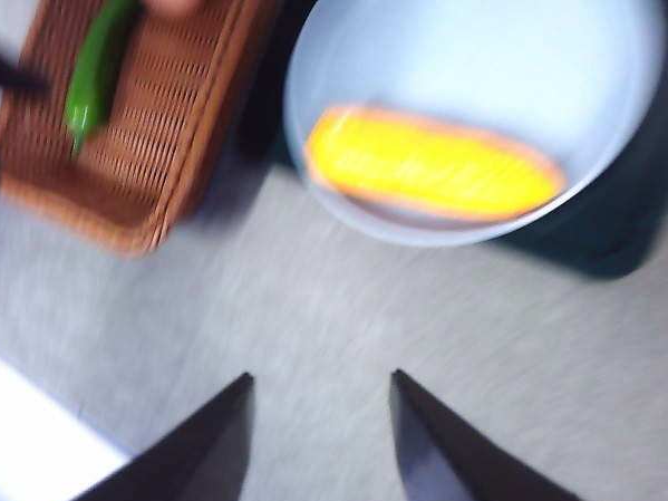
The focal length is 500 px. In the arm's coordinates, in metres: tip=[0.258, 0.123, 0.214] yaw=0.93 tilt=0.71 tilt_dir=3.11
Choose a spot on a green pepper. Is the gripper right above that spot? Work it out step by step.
Green pepper: at (94, 80)
Spot straight below the gripper: (464, 376)
Gap right in the picture ≈ -0.255 m
Gap up in the picture ≈ 0.215 m
Picture right, in the arm's axes = (cos(yaw), sin(yaw)) = (cos(0.93), sin(0.93)) = (0.598, 0.802)
Picture up, in the arm's axes = (-sin(yaw), cos(yaw)) = (-0.802, 0.598)
Move = gap right × picture right + gap up × picture up = -0.255 × (0.598, 0.802) + 0.215 × (-0.802, 0.598) = (-0.325, -0.076) m
Goal = tip + move = (0.258, 0.123) + (-0.325, -0.076) = (-0.067, 0.047) m
Length of the move = √((-0.325)² + (-0.076)²) = 0.334 m
Lined up (within 0.02 m)? 0.334 ≥ 0.02, so no
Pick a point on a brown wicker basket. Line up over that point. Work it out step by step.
Brown wicker basket: at (141, 173)
Spot straight below the gripper: (464, 376)
Gap right in the picture ≈ -0.231 m
Gap up in the picture ≈ 0.148 m
Picture right, in the arm's axes = (cos(yaw), sin(yaw)) = (cos(0.93), sin(0.93)) = (0.598, 0.802)
Picture up, in the arm's axes = (-sin(yaw), cos(yaw)) = (-0.802, 0.598)
Move = gap right × picture right + gap up × picture up = -0.231 × (0.598, 0.802) + 0.148 × (-0.802, 0.598) = (-0.257, -0.097) m
Goal = tip + move = (0.258, 0.123) + (-0.257, -0.097) = (0.001, 0.026) m
Length of the move = √((-0.257)² + (-0.097)²) = 0.275 m
Lined up before the move (within 0.02 m)? 0.275 ≥ 0.02, so no
